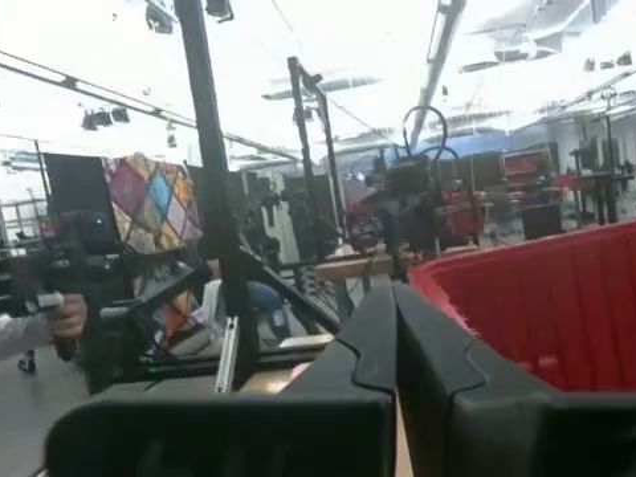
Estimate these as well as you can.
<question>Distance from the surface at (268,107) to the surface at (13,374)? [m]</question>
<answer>3.73</answer>
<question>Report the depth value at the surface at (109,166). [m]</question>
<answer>3.66</answer>
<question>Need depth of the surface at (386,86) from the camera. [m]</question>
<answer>5.30</answer>
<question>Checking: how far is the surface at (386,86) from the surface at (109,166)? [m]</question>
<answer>3.30</answer>
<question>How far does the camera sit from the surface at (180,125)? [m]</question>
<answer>4.63</answer>
